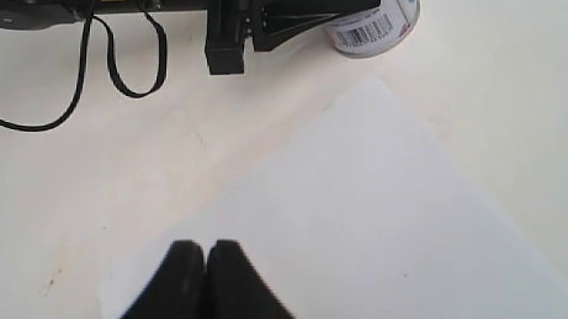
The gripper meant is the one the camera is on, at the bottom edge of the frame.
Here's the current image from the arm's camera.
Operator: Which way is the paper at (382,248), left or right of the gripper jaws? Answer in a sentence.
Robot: To line up with the paper at (382,248), the gripper must shift right.
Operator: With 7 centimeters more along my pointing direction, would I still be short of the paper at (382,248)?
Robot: Yes.
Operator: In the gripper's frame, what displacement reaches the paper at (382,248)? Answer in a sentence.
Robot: The fingertips will meet the paper at (382,248) after a gripper-frame move of 9.5 centimeters right, 8.3 centimeters down and 17.1 centimeters forward.
